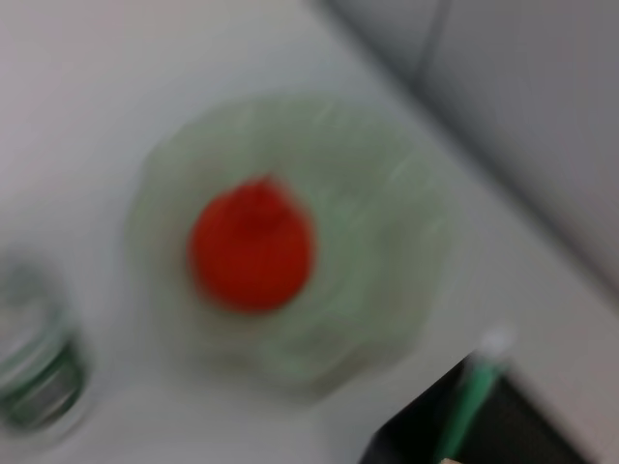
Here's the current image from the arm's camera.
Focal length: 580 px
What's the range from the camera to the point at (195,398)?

36 centimeters.

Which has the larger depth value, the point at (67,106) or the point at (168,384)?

It's the point at (67,106).

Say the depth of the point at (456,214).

48 centimeters or so.

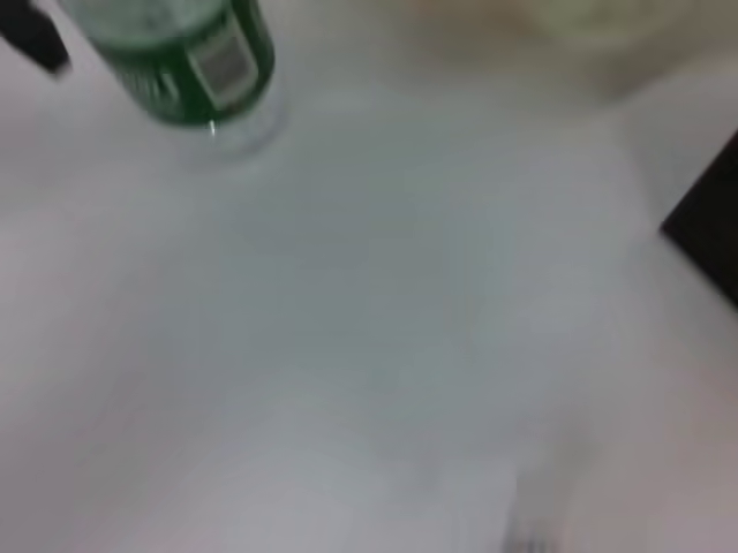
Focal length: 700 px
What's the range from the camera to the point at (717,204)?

23 centimeters.

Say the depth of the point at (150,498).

25 centimeters or so.

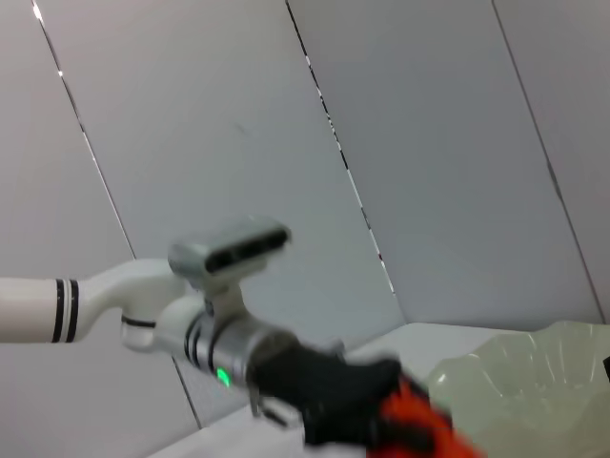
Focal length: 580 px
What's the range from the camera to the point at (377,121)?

95 centimeters.

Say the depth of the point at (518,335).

63 centimeters or so.

